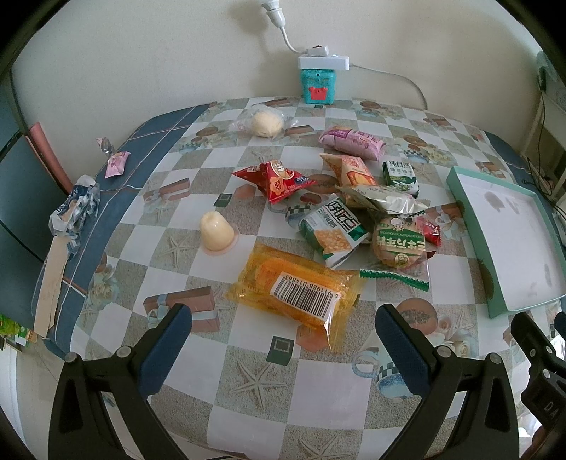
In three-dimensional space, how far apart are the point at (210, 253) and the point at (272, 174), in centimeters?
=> I'd say 11.3 cm.
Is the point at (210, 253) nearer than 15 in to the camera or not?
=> Yes.
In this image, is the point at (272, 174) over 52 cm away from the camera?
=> No.
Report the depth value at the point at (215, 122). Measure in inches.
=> Around 17.1 in.
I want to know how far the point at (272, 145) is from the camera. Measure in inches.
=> Estimated at 13.8 in.
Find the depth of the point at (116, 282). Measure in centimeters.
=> It's about 23.1 cm away.
